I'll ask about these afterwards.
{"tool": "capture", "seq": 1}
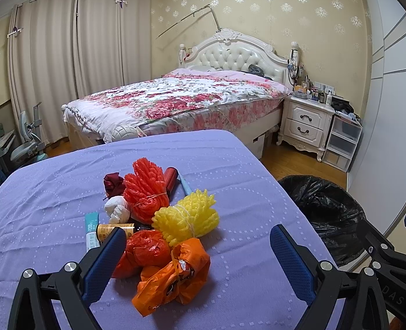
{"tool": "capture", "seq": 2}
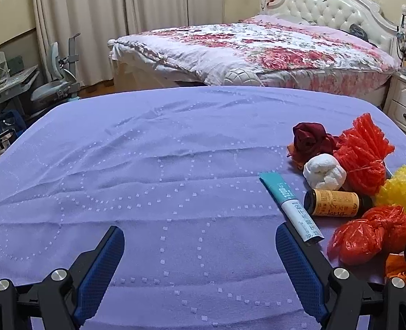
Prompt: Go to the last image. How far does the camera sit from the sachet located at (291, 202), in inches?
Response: 7.3 in

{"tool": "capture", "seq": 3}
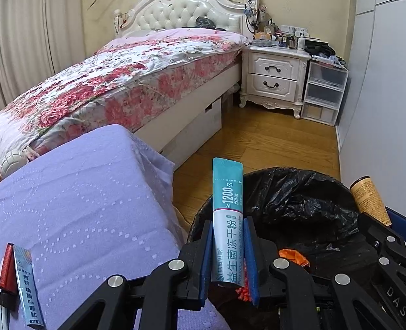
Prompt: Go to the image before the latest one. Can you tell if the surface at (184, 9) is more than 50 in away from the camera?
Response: yes

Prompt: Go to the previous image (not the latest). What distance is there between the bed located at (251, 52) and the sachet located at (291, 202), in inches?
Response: 23.5 in

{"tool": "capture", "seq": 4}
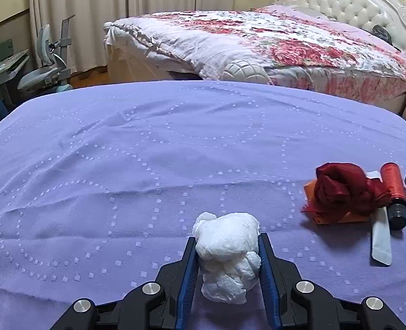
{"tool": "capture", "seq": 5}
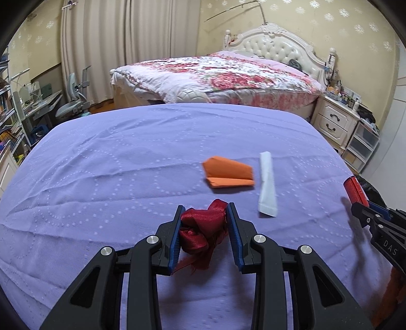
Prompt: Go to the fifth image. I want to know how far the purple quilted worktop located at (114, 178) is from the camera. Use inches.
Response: 7.1 in

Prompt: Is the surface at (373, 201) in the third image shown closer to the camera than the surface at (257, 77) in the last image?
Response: yes

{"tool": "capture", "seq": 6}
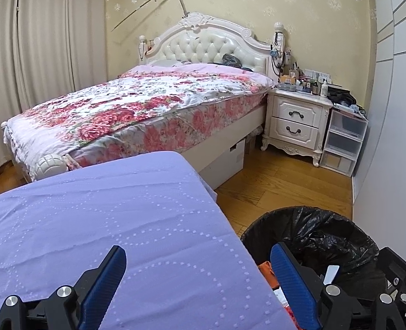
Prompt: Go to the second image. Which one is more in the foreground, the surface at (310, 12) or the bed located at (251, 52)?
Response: the bed located at (251, 52)

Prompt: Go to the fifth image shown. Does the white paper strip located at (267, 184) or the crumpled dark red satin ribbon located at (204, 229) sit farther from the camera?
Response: the white paper strip

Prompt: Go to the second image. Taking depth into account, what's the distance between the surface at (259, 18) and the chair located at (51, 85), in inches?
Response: 90.9 in

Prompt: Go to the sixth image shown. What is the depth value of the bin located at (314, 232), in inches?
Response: 13.5 in

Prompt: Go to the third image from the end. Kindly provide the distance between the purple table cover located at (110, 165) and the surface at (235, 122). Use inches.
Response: 5.6 in

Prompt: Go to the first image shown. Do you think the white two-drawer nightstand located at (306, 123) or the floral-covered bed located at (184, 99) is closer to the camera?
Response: the floral-covered bed

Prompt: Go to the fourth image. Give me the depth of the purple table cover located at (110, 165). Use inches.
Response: 8.2 in

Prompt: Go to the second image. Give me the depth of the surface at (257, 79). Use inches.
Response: 19.7 in

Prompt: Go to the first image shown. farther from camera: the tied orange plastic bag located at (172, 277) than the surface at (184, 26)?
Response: no

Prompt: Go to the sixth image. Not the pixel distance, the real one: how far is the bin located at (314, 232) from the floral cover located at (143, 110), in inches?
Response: 26.4 in

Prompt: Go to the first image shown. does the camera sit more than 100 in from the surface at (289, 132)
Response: no

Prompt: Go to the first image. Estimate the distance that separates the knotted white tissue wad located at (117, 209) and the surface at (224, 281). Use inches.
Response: 6.1 in

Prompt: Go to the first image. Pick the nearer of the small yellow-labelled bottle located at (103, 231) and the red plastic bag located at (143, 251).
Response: the red plastic bag

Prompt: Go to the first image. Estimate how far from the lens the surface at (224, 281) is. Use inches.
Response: 6.1 in

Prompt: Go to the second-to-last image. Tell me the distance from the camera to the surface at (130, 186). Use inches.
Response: 6.8 in

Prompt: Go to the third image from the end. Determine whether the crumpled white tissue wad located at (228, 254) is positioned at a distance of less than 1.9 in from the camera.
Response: no

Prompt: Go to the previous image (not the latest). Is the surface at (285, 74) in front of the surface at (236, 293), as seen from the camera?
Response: no

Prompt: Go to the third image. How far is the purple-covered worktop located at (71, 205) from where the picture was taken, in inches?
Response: 7.4 in

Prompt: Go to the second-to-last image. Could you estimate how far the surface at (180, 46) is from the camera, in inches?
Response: 91.4 in

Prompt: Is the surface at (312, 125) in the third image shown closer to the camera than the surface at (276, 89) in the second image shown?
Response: no

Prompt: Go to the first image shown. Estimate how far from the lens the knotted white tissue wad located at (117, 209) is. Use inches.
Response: 7.9 in

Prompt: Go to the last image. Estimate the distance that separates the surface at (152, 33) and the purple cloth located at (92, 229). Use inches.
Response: 117.0 in

